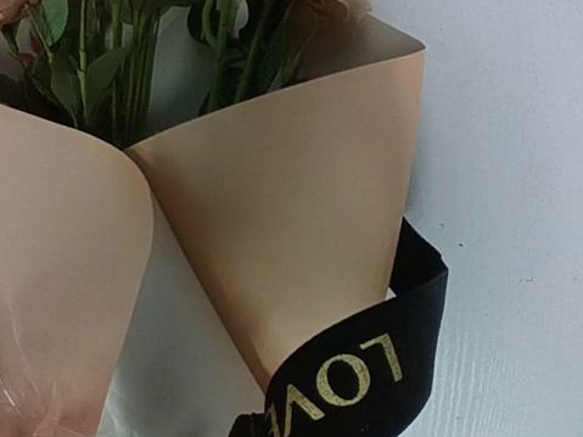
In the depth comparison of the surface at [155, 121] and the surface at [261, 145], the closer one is the surface at [261, 145].
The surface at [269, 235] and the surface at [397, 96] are 6.6 centimetres apart.
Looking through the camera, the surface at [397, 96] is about 14.1 centimetres away.
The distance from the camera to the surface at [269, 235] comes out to 14.1 centimetres.
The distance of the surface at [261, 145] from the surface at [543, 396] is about 19.1 centimetres.
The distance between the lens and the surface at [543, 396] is 18.2 centimetres.
